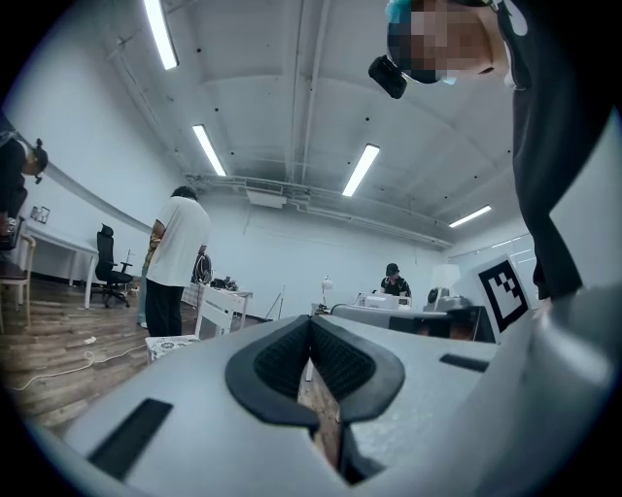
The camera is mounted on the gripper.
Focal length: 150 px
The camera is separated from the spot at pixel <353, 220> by 364.6 cm.
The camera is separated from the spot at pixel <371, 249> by 392.8 cm.
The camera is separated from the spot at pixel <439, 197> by 330.5 cm.
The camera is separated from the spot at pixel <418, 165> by 257.6 cm.
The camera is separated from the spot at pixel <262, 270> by 345.0 cm.
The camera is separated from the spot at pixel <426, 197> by 346.5 cm.
